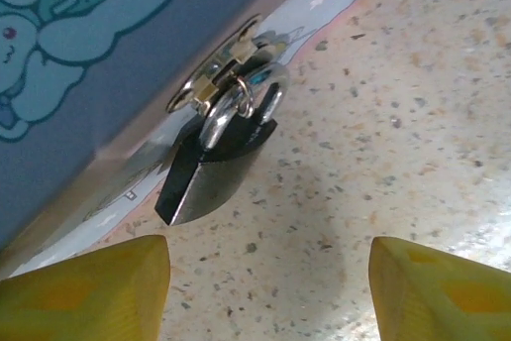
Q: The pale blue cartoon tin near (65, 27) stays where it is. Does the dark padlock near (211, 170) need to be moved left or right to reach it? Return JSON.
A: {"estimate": "left"}
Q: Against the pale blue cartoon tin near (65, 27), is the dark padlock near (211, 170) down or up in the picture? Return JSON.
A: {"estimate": "down"}
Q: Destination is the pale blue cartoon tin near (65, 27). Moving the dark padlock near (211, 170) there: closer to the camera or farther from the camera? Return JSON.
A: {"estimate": "closer"}
